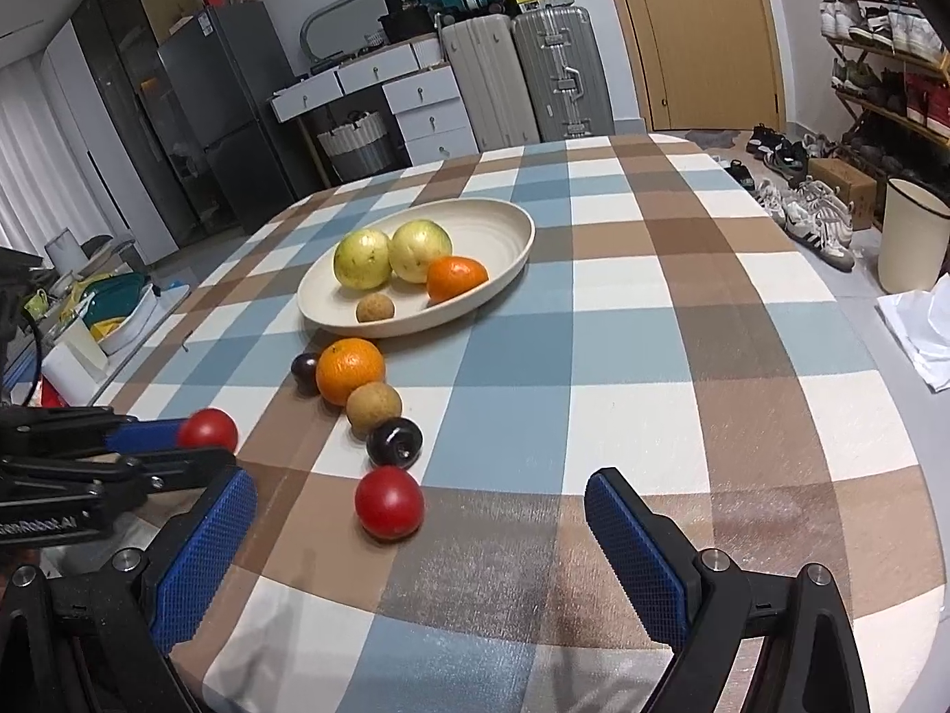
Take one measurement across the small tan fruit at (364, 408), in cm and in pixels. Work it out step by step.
Physical span ≈ 2.8 cm
Edges: (348, 418), (396, 391)
Span in the image = √((396 - 348)² + (418 - 391)²) = 55 px
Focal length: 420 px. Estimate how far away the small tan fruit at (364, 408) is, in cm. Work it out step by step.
Depth = focal length · physical span / span in the image = 420 · 2.8 / 55 = 21.4 cm
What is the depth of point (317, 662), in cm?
13.6
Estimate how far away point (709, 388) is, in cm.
17.5
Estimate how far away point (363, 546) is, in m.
0.176
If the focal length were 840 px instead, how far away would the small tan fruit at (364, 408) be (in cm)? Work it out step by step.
Depth = focal length · physical span / span in the image = 840 · 2.8 / 55 = 42.8 cm
